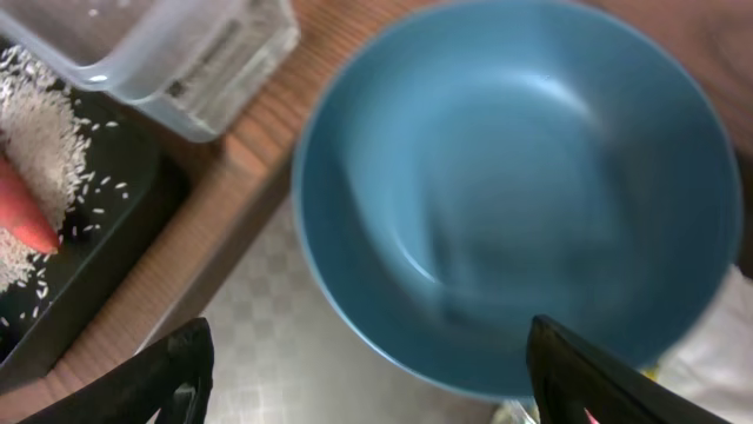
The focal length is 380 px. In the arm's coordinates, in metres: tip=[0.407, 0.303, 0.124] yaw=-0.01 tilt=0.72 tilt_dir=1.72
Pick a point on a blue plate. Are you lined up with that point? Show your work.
Blue plate: at (515, 186)
Where the gripper would land if lowered straight down: (399, 336)
Offset right in the picture ~ 0.067 m
Offset up in the picture ~ 0.085 m
Picture right, in the arm's axes = (cos(yaw), sin(yaw)) = (cos(-0.01), sin(-0.01)) = (1.000, -0.010)
Picture up, in the arm's axes = (-sin(yaw), cos(yaw)) = (0.010, 1.000)
Move = offset right * picture right + offset up * picture up = 0.067 * (1.000, -0.010) + 0.085 * (0.010, 1.000) = (0.068, 0.084) m
Goal = tip + move = (0.407, 0.303) + (0.068, 0.084) = (0.475, 0.387) m
Distance to move = sqrt(0.068**2 + 0.084**2) = 0.108 m
Lined up (within 0.02 m)? 0.108 >= 0.02, so no
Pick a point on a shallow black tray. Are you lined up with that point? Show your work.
Shallow black tray: at (95, 259)
Where the gripper would land if lowered straight down: (399, 336)
Offset right in the picture ~ -0.166 m
Offset up in the picture ~ 0.038 m
Picture right, in the arm's axes = (cos(yaw), sin(yaw)) = (cos(-0.01), sin(-0.01)) = (1.000, -0.010)
Picture up, in the arm's axes = (-sin(yaw), cos(yaw)) = (0.010, 1.000)
Move = offset right * picture right + offset up * picture up = -0.166 * (1.000, -0.010) + 0.038 * (0.010, 1.000) = (-0.166, 0.040) m
Goal = tip + move = (0.407, 0.303) + (-0.166, 0.040) = (0.241, 0.343) m
Distance to move = sqrt((-0.166)**2 + 0.040**2) = 0.171 m
Lined up (within 0.02 m)? 0.171 >= 0.02, so no
